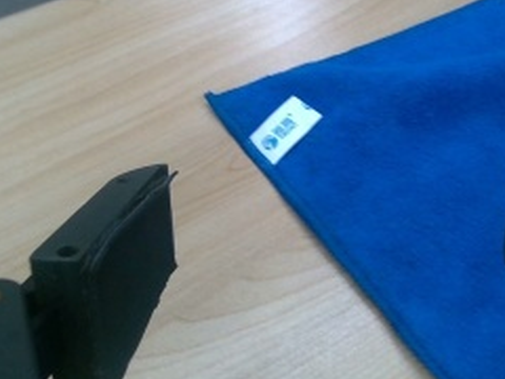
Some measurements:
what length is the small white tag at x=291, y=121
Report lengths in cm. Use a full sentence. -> The true length of the small white tag at x=291, y=121, not its pixel size, is 3.4 cm.
